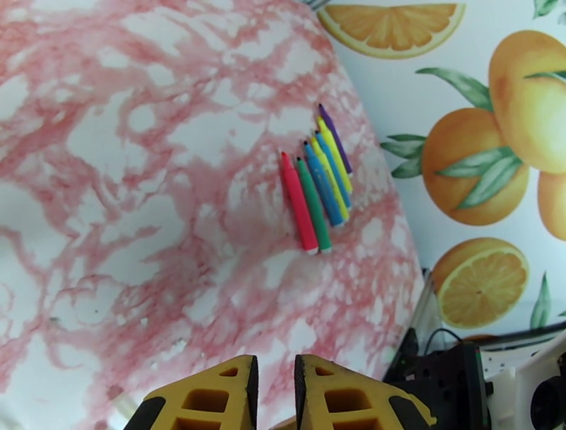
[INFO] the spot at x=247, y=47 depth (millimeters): 354
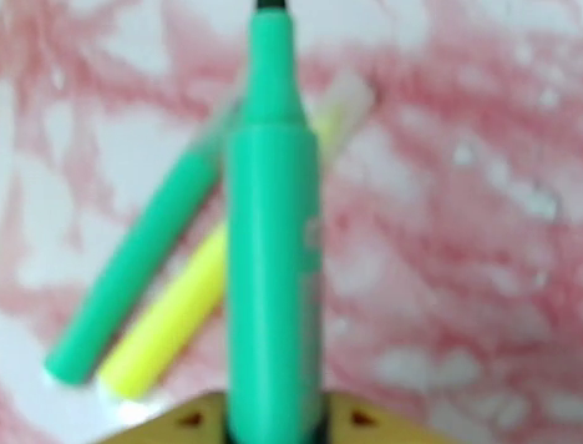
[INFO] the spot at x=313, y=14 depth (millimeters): 190
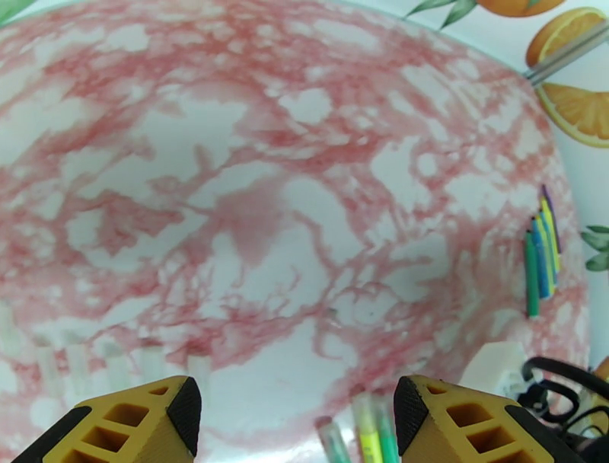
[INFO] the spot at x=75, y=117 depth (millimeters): 197
